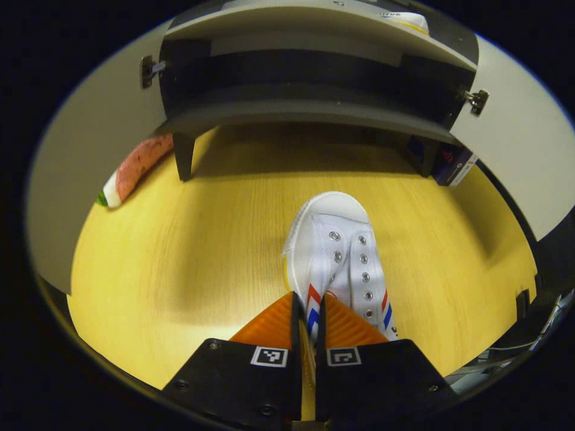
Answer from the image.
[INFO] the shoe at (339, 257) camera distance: 0.146 meters
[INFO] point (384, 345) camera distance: 0.060 meters
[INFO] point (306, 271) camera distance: 0.139 meters
